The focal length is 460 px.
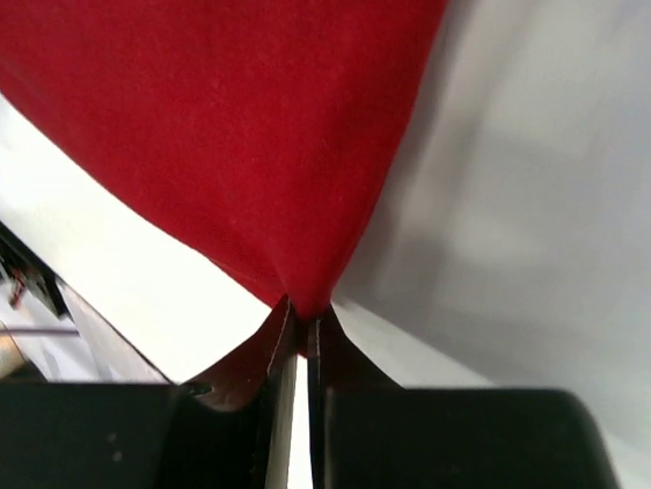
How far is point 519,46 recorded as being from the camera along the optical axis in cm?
8.4

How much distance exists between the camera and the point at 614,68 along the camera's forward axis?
77 millimetres

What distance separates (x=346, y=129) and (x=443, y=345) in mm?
71

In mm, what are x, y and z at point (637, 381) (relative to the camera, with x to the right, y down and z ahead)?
(71, 31, 102)

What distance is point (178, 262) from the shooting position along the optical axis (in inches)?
8.82

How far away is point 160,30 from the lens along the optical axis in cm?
13.2

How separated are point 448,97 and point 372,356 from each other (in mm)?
96

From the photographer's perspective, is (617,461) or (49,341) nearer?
(617,461)

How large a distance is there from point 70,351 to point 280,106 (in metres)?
0.611

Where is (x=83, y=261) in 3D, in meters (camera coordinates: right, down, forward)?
(-0.173, 0.012, 0.324)

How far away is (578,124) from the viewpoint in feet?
0.277

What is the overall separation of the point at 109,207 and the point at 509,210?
8.46 inches

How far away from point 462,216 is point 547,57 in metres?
0.039

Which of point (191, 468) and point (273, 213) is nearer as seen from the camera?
point (191, 468)

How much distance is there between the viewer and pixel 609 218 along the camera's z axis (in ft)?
0.291

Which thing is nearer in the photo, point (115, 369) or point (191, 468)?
point (191, 468)

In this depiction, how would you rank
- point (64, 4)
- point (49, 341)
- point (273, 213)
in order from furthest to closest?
1. point (49, 341)
2. point (64, 4)
3. point (273, 213)

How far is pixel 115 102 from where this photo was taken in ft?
0.543

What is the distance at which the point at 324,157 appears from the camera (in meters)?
0.115

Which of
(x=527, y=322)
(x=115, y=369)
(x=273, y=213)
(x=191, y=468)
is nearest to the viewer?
(x=191, y=468)

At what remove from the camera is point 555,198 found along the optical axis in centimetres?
9.4

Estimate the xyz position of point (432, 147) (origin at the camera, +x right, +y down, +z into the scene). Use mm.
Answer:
(25, -22, 106)
